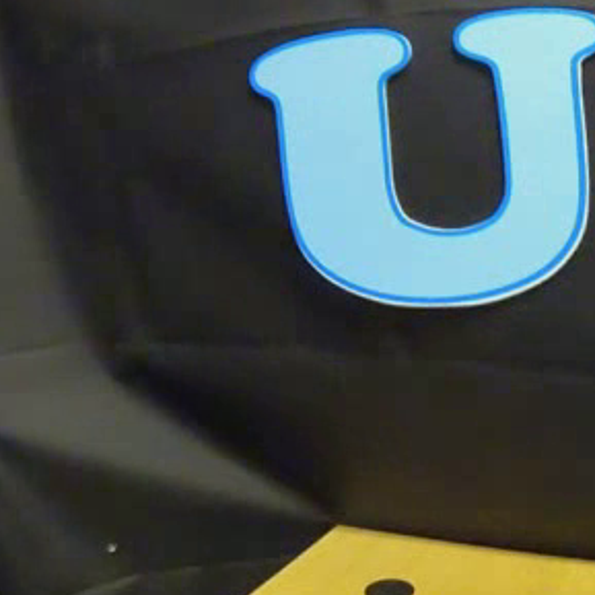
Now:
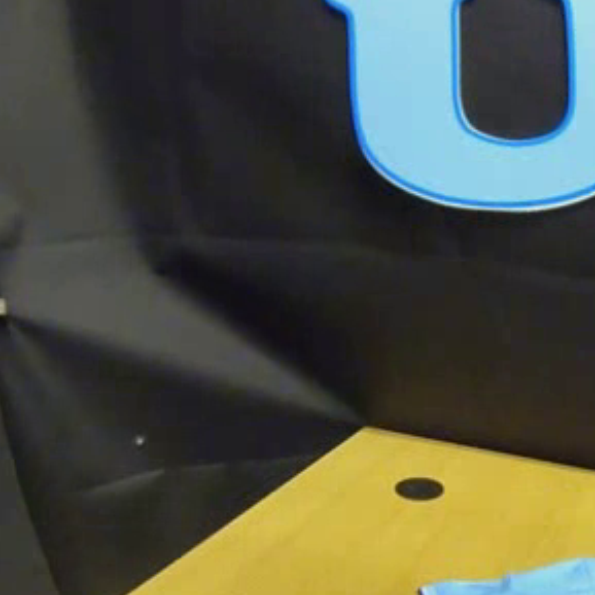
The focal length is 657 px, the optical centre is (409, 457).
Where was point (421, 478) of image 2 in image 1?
[391, 580]
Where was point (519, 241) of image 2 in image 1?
[469, 336]
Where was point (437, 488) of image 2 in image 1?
[407, 590]
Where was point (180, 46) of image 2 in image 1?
[118, 144]
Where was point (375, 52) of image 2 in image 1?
[305, 142]
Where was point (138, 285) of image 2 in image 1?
[98, 392]
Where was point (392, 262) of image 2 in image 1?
[343, 360]
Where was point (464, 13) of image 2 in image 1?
[391, 91]
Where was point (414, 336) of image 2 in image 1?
[374, 433]
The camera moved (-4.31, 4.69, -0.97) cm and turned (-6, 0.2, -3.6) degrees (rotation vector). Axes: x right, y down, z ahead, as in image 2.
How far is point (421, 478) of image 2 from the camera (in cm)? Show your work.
Match in image 1: (391, 580)
Lens distortion: too large to triangulate
Depth ≈ 74.6 cm
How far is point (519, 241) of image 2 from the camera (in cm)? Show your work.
Match in image 1: (469, 336)
Lens distortion: too large to triangulate
Depth ≈ 61.2 cm
